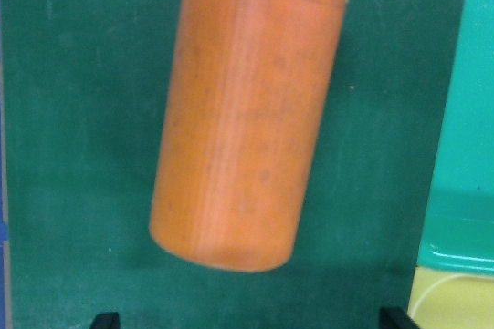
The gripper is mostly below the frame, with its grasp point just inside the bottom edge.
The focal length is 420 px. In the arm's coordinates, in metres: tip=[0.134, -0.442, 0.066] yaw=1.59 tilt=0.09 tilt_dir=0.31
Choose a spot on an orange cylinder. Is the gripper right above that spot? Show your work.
Orange cylinder: at (245, 121)
Going straight down, the gripper lands at: (247, 319)
Error right in the picture: about -0.003 m
Error up in the picture: about 0.079 m
Picture right, in the arm's axes = (cos(yaw), sin(yaw)) = (cos(1.59), sin(1.59)) = (-0.019, 1.000)
Picture up, in the arm's axes = (-sin(yaw), cos(yaw)) = (-1.000, -0.019)
Move = error right * picture right + error up * picture up = -0.003 * (-0.019, 1.000) + 0.079 * (-1.000, -0.019) = (-0.079, -0.005) m
New position = tip + move = (0.134, -0.442) + (-0.079, -0.005) = (0.055, -0.447) m
Length of the move = sqrt((-0.079)^2 + (-0.005)^2) = 0.079 m
Lined up (within 0.02 m)? 0.079 >= 0.02, so no
